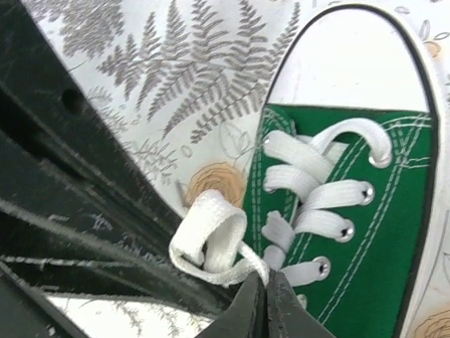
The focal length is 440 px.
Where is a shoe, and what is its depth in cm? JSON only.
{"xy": [341, 223], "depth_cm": 17.3}
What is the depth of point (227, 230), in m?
0.135
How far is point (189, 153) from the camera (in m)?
0.259
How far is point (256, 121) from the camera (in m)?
0.246
